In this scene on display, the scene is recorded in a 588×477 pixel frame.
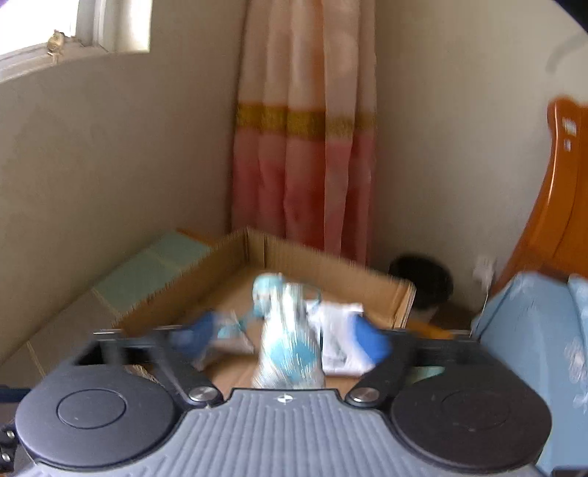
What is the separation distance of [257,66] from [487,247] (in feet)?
3.322

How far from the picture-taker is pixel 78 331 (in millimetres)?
309

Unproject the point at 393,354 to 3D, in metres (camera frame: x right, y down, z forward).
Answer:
(0.034, 0.032, 0.075)

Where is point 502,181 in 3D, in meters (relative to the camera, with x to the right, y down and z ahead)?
(0.771, -0.251, 0.710)

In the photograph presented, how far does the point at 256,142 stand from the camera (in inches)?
24.63

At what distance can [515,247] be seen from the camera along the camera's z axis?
0.727 m

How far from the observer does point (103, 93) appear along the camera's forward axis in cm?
30.2

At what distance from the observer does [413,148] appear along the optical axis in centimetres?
83.0

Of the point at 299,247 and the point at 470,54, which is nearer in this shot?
the point at 299,247

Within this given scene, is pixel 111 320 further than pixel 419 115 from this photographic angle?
No

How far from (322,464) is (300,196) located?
0.648 m

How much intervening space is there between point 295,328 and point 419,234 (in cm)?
100.2

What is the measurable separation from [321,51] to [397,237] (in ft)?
2.515

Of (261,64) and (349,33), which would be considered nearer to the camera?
(349,33)

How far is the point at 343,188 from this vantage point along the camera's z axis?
66.6 cm

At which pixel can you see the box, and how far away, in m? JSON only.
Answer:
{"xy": [257, 249], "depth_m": 0.408}

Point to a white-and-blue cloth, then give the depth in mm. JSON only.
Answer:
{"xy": [290, 341], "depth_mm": 129}

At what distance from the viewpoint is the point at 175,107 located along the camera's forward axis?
455 mm

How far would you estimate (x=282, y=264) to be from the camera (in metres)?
0.398
